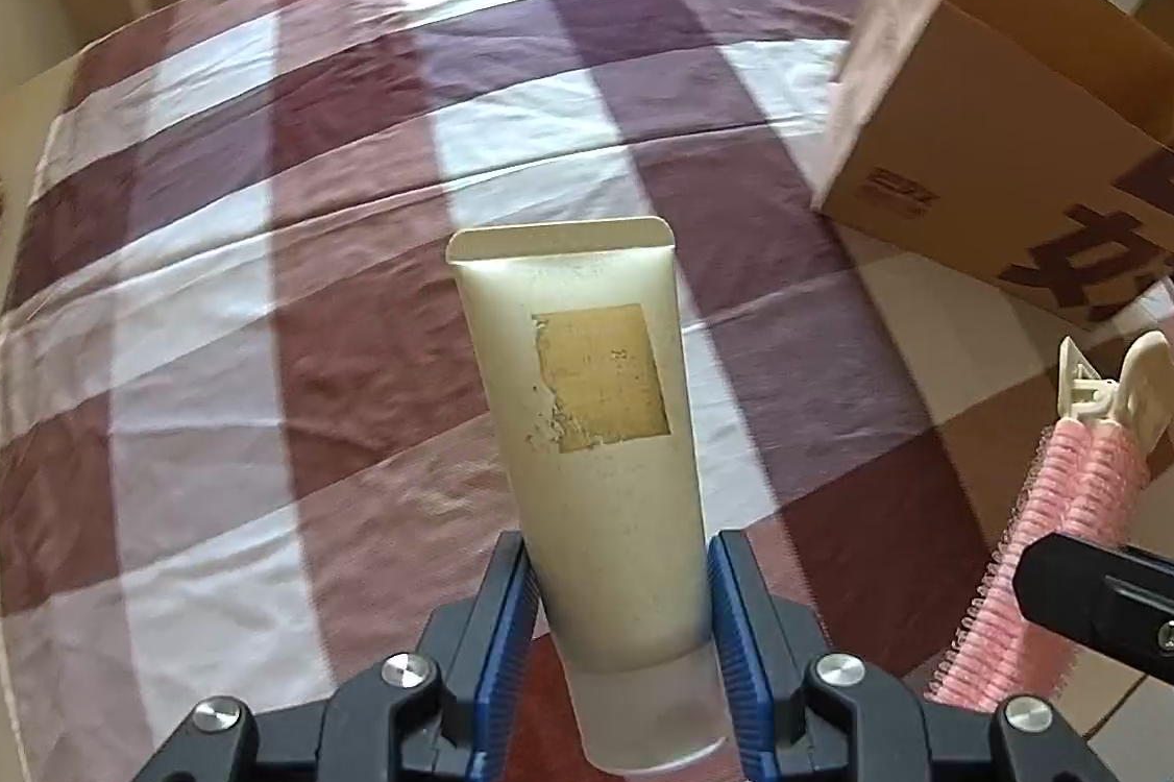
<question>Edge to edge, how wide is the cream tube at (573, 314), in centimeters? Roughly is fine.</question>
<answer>about 3cm</answer>
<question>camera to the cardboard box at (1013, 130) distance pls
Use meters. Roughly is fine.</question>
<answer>about 0.25m</answer>
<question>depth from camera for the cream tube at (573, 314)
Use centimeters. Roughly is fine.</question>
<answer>about 11cm</answer>
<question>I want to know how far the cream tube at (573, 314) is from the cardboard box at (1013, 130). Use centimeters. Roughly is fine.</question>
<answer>about 26cm</answer>
